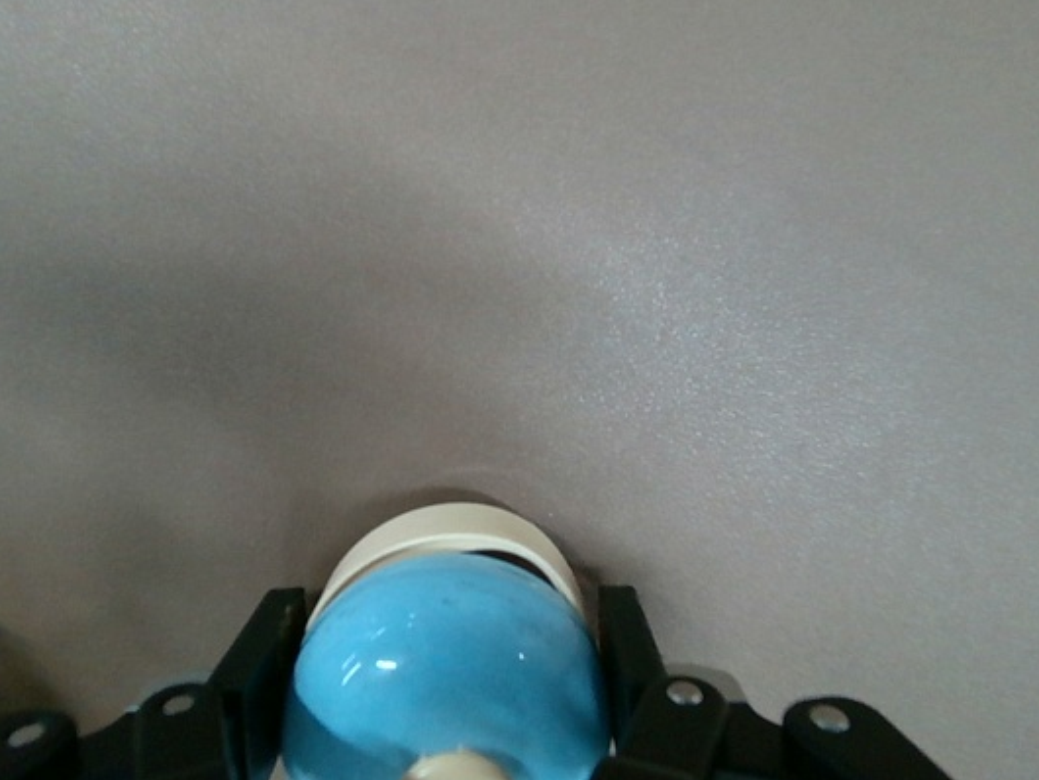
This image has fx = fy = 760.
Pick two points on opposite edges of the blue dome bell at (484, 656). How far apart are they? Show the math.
Actual span ~ 5.3 cm
Edge pixels: (298, 656), (596, 656)
Apparent span = 596 - 298 = 298 px
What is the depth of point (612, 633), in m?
0.135
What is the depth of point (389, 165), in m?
0.153
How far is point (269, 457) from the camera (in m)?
0.155
